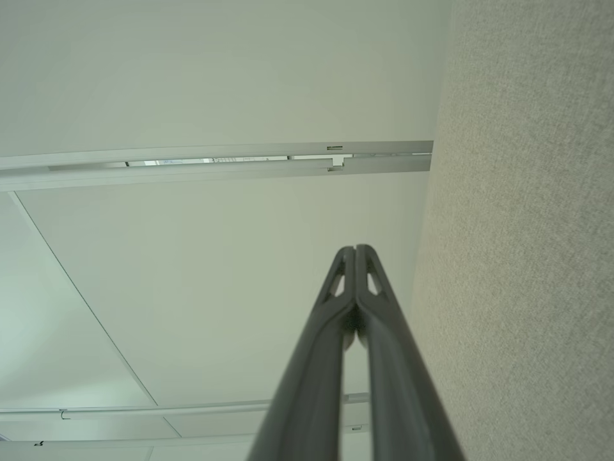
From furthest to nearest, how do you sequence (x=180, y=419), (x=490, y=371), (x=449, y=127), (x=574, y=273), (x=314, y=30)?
(x=180, y=419), (x=314, y=30), (x=449, y=127), (x=490, y=371), (x=574, y=273)

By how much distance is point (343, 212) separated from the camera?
786 mm

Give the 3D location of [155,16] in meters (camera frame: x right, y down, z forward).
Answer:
(-0.267, -0.379, 0.584)

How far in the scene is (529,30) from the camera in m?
0.181

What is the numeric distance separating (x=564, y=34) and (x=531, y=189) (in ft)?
0.285

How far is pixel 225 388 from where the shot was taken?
1.226m

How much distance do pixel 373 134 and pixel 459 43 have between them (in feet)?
1.281

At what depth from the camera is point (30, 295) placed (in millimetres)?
987

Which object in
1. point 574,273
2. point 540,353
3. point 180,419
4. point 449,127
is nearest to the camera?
point 574,273

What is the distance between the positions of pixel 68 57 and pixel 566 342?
84.6 centimetres

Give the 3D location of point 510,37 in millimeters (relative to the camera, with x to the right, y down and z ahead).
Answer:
(141, -135, 201)

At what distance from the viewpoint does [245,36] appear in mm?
592

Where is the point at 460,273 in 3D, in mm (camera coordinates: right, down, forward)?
(148, 42, 290)

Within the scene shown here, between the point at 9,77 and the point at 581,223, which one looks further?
the point at 9,77

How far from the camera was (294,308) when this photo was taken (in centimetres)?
97.3

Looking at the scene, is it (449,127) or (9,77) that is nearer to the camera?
(449,127)

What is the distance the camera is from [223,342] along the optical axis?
3.501ft

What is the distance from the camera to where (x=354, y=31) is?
577 mm

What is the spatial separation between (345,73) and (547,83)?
50.9cm

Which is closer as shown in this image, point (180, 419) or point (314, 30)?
point (314, 30)

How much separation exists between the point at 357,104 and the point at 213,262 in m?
0.543

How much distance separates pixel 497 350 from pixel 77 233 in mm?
953

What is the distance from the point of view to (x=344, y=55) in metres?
0.600
